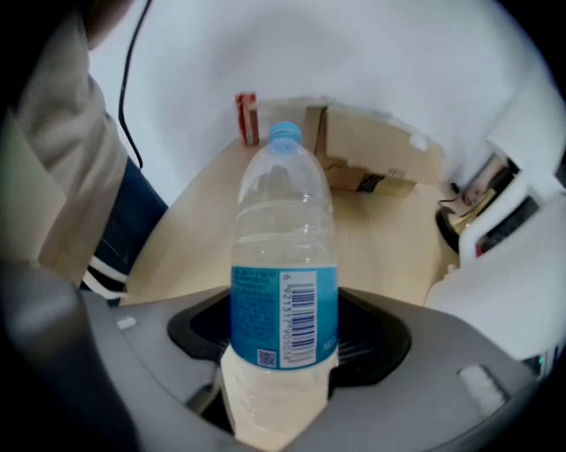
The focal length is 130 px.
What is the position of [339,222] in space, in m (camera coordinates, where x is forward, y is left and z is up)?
(0.232, -0.098, 0.004)

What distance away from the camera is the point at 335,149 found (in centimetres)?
17.7

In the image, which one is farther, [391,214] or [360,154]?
[391,214]

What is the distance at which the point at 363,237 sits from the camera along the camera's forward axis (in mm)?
212

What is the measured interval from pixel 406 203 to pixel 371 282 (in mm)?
249

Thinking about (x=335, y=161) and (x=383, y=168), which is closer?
(x=383, y=168)

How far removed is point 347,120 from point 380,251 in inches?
8.45

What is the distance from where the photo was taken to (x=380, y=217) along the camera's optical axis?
9.39 inches

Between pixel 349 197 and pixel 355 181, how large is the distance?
1.59 inches

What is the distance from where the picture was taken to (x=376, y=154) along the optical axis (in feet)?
0.575

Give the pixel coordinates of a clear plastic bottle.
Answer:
[284,264]

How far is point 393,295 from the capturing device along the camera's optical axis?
149 mm

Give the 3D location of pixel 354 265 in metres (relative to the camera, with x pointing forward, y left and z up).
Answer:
(0.183, -0.104, -0.061)

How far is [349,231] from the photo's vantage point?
8.64 inches

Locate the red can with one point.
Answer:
[248, 119]

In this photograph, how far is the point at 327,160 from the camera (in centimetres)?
24.3

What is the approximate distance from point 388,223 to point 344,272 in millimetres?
151

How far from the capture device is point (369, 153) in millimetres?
175
